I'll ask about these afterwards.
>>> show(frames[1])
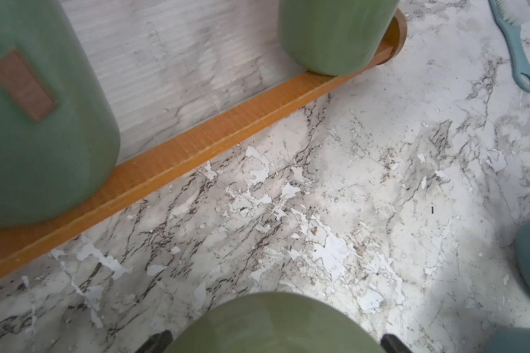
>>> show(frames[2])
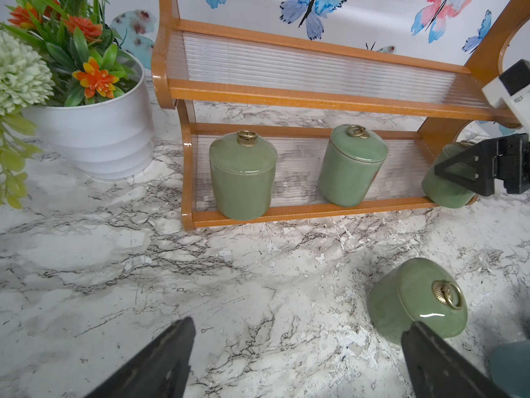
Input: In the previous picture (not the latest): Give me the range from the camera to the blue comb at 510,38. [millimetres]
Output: about 318 mm
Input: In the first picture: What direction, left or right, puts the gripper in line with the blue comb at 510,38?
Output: right
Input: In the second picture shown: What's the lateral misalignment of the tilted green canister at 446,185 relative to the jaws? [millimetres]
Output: 231 mm right
